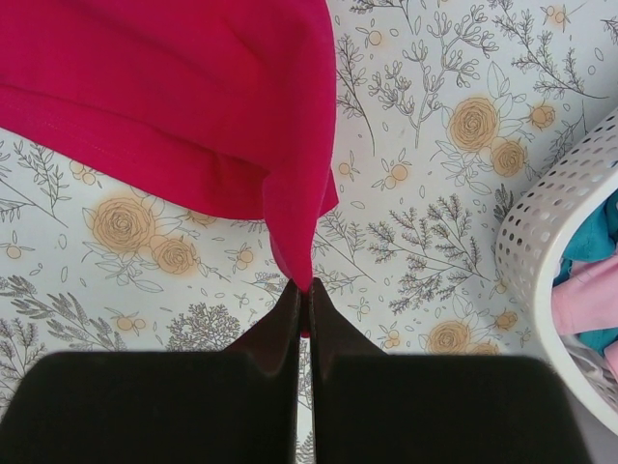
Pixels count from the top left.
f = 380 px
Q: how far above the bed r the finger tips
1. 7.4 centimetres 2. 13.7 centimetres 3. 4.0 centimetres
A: 2
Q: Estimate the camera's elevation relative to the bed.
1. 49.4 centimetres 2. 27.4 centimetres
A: 2
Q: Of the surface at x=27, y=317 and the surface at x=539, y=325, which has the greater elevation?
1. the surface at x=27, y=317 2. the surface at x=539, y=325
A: 2
